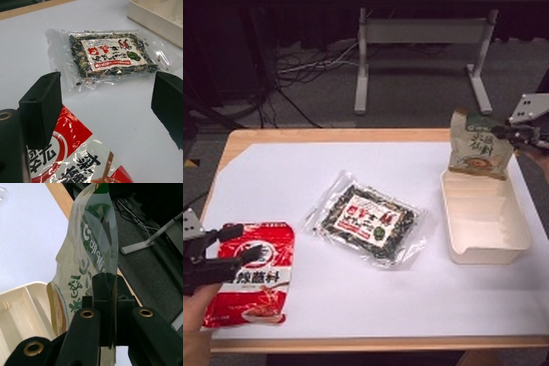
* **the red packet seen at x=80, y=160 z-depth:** 22 cm
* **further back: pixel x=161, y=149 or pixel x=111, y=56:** pixel x=111, y=56
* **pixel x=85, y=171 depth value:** 21 cm
